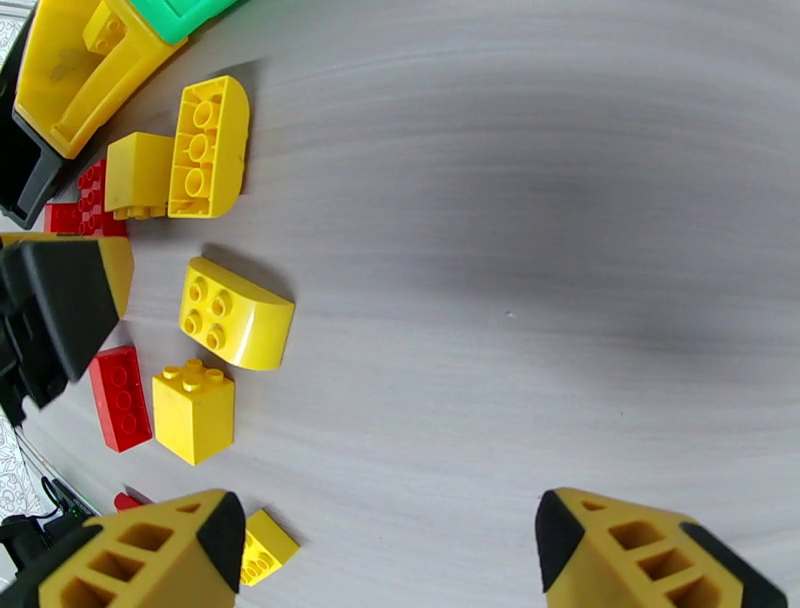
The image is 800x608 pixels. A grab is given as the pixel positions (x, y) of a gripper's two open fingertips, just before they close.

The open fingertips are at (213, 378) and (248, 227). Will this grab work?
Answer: No

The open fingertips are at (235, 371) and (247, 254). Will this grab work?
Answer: Yes

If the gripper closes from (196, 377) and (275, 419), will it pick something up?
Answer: No

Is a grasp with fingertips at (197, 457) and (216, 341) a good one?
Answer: Yes

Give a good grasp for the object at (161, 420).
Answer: [[200, 341], [217, 462]]

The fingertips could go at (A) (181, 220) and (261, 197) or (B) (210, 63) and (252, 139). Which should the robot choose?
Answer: A

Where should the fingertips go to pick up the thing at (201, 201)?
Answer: [[205, 243], [235, 66]]

